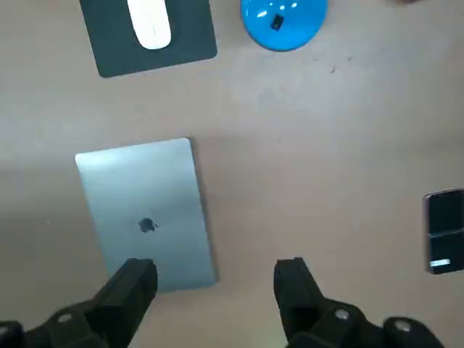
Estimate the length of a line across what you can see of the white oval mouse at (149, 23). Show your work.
True size ~ 5.9 cm
Edges: (132, 27), (168, 19)
Apparent size = sqrt((168 - 132)**2 + (27 - 19)**2) = 37 px
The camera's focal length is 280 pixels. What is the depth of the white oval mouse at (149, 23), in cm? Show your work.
Depth = focal length * true size / apparent size = 280 * 5.9 / 37 = 44.6 cm
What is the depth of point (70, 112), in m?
0.496
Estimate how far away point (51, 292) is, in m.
0.577
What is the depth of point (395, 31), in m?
0.466
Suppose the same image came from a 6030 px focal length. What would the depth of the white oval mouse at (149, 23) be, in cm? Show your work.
Depth = focal length * true size / apparent size = 6030 * 5.9 / 37 = 961.5 cm
